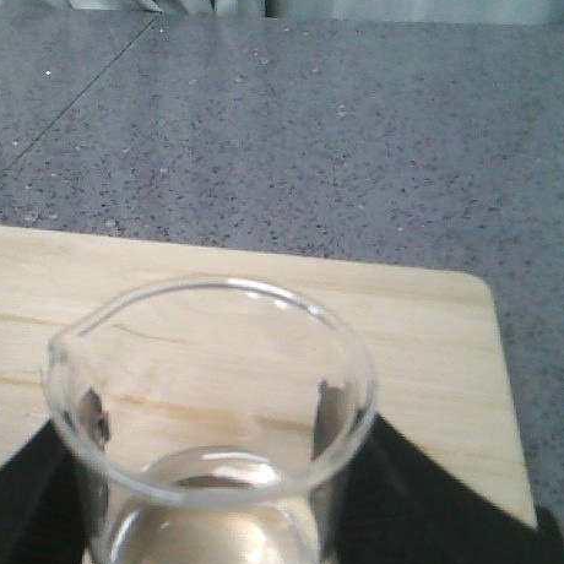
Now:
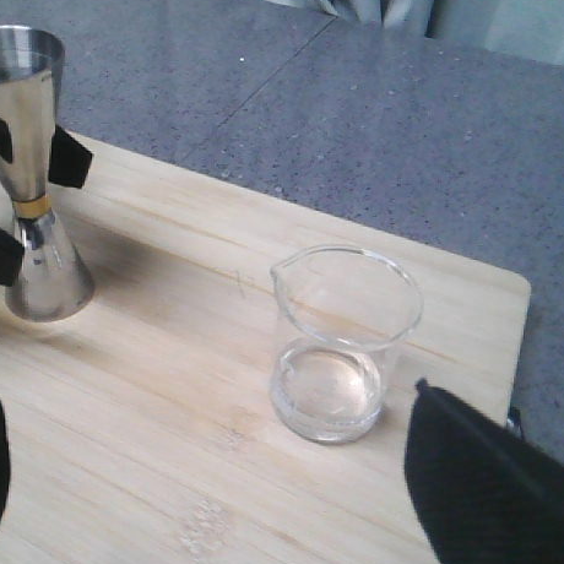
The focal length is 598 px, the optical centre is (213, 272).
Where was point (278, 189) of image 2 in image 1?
[111, 223]
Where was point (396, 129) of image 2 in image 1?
[254, 119]
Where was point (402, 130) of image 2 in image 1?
[262, 119]
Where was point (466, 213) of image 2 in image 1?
[367, 205]
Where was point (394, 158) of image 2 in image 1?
[259, 154]
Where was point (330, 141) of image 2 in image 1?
[173, 148]
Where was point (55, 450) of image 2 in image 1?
out of view
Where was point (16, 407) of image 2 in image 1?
out of view
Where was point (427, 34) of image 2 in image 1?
[267, 14]
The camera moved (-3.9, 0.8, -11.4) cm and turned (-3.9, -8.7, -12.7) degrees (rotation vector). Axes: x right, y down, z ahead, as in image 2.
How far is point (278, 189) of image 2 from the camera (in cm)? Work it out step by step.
Same point in image 1: (111, 223)
Lens distortion: small
Without the rotation = (111, 223) rotated by (3.9, 8.7, 12.7) degrees = (219, 172)
Disparity in x = 219 − 278 = -59 px
Pixels from centre = 219 − 213 = 6 px
Depth = (focal length × move right − pixels from centre × move ahead) / disparity = (598 × (-3.9) − 6 × (-11.4)) / (-59) = (-2332.2 − (-68.4)) / (-59) = -2263.8 / (-59) = 38.4 cm
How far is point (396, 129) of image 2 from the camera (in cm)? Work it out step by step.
Same point in image 1: (254, 119)
Lens distortion: small
Without the rotation = (254, 119) rotated by (3.9, 8.7, 12.7) degrees = (387, 94)
Disparity in y = 94 − 129 = -35 px
Pixels from centre = 94 − 272 = -178 px
Depth = (focal length × move down − pixels from centre × move ahead) / disparity = (598 × 0.8 − (-178) × (-11.4)) / (-35) = (478.4 − 2029.2) / (-35) = -1550.8 / (-35) = 44.3 cm
